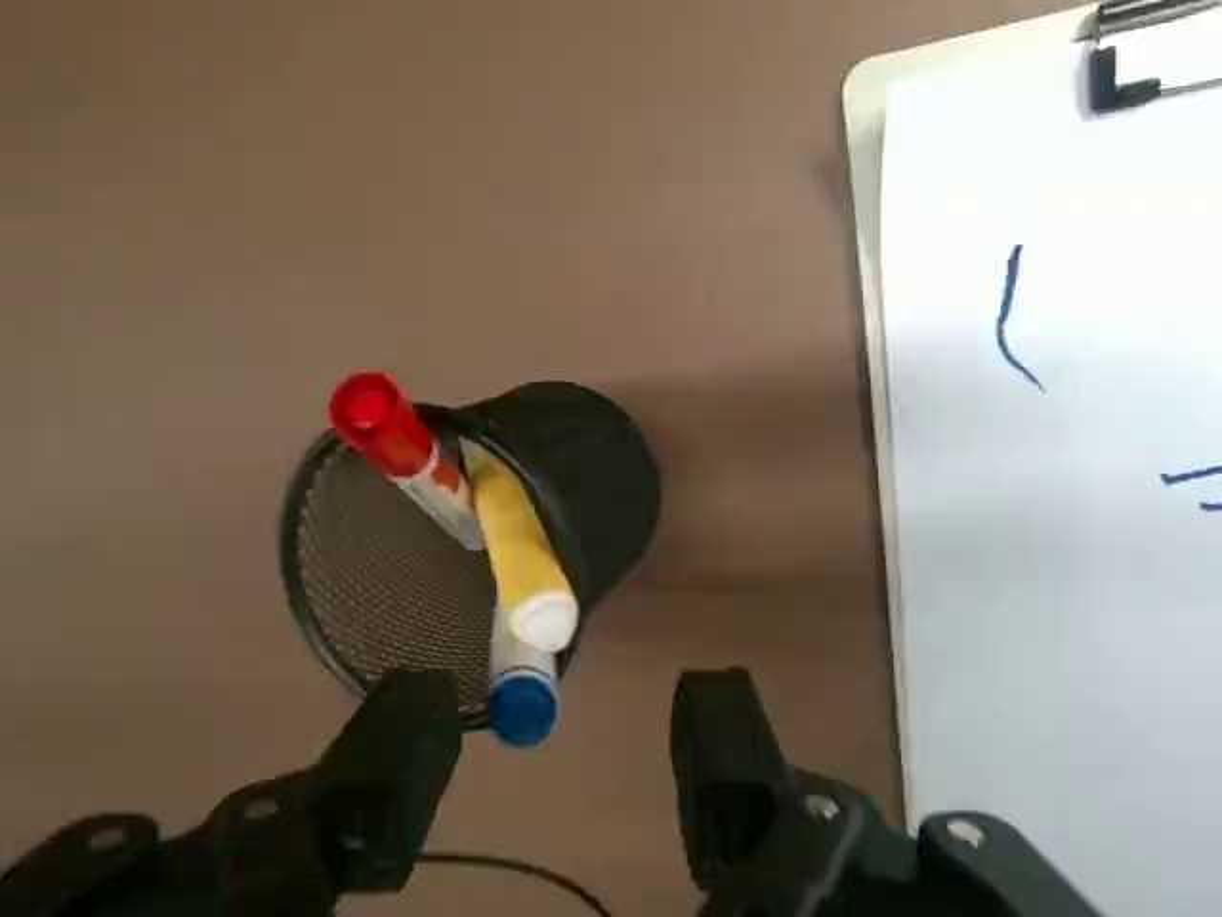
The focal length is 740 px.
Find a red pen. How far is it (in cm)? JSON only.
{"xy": [375, 419], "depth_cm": 15.1}
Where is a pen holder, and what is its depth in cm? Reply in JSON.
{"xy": [388, 593], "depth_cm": 23.3}
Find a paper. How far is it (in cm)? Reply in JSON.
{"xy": [1051, 482], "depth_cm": 22.9}
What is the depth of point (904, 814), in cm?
26.7
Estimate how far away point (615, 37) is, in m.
0.240
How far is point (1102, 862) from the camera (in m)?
0.249
